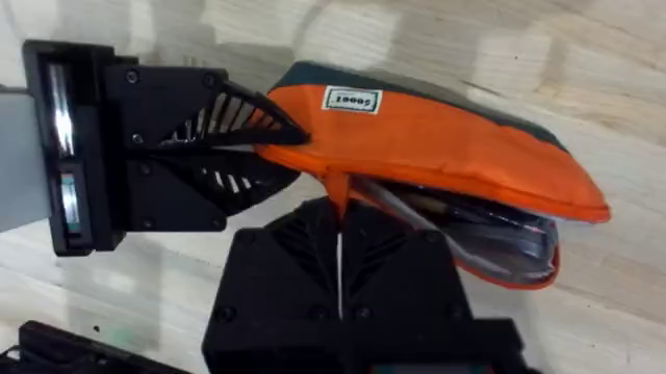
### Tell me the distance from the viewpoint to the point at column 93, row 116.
Around 6.7 in

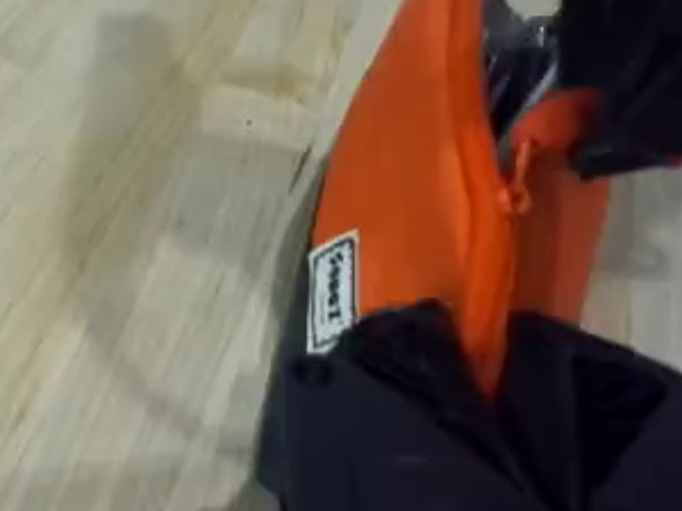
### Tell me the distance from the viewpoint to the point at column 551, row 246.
Around 8.3 in

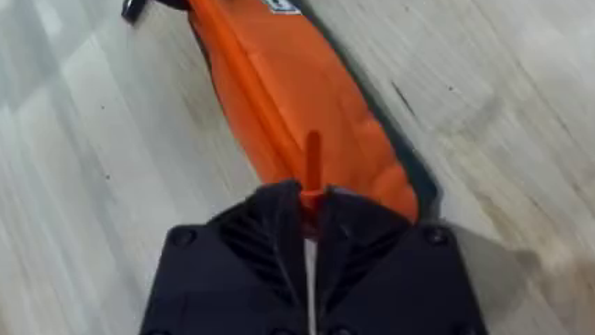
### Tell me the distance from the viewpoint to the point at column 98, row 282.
Around 15.9 in

